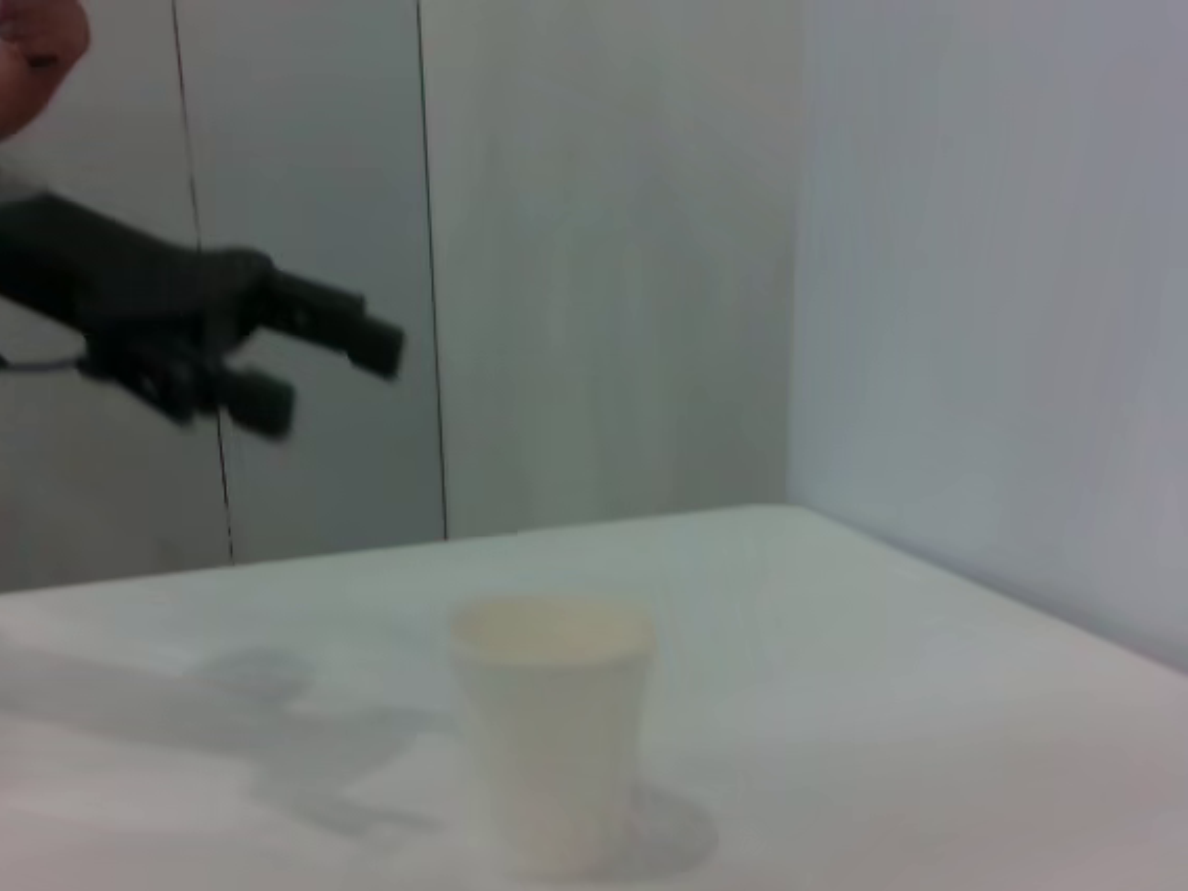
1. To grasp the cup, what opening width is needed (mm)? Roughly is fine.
Roughly 58mm.
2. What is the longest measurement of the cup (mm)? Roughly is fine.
Approximately 96mm.
